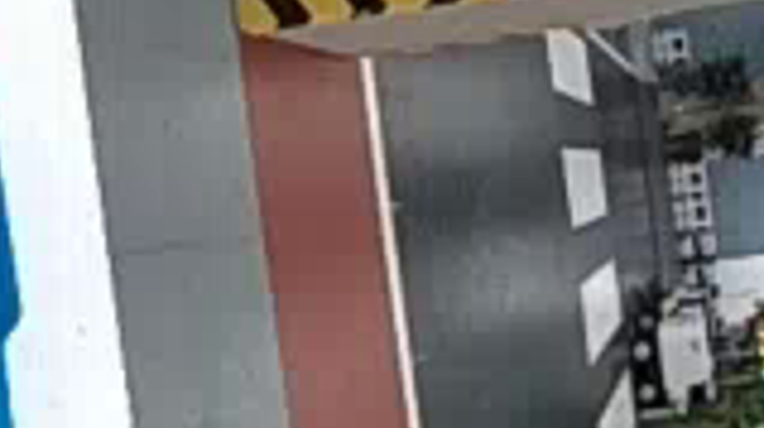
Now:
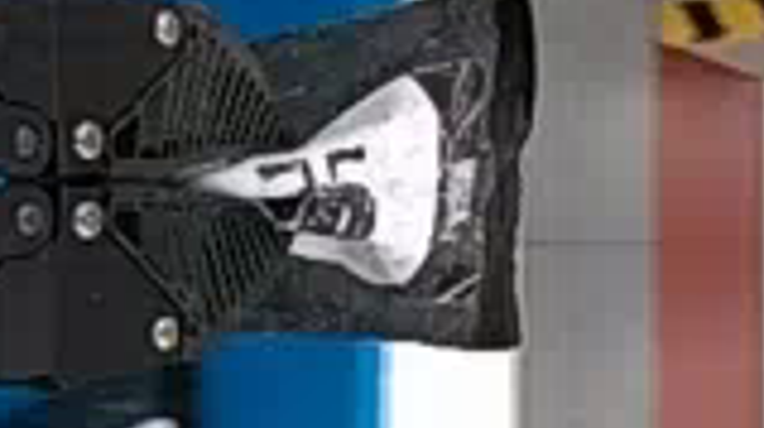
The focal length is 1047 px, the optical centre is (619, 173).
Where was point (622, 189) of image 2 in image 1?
[224, 185]
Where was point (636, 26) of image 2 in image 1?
[221, 20]
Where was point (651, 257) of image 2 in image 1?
[263, 248]
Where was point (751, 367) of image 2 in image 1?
[381, 338]
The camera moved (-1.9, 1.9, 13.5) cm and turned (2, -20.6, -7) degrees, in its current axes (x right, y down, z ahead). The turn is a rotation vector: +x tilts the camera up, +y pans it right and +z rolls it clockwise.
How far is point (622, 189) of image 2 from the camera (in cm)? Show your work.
Same point in image 1: (224, 185)
Lens distortion: small
Corrected for the turn = (224, 185) rotated by (-2, 20.6, 7) degrees = (616, 197)
Disparity in y = 197 − 189 = 8 px, too small to triangulate
Depth ≈ 229.1 cm
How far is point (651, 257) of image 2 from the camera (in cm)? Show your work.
Same point in image 1: (263, 248)
Lens distortion: small
Corrected for the turn = (263, 248) rotated by (-2, 20.6, 7) degrees = (643, 261)
Disparity in x = 643 − 651 = -8 px, too small to triangulate
Depth ≈ 242.1 cm
